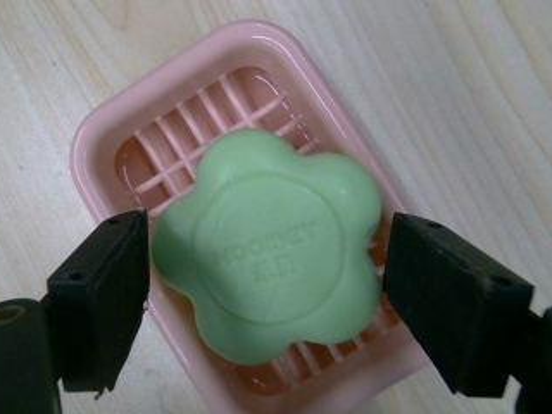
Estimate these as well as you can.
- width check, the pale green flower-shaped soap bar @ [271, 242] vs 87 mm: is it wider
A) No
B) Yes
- A)
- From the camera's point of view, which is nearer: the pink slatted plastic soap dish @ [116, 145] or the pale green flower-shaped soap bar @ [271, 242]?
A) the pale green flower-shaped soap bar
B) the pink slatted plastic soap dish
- A)
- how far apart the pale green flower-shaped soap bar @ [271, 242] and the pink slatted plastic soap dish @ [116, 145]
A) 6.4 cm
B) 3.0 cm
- A)
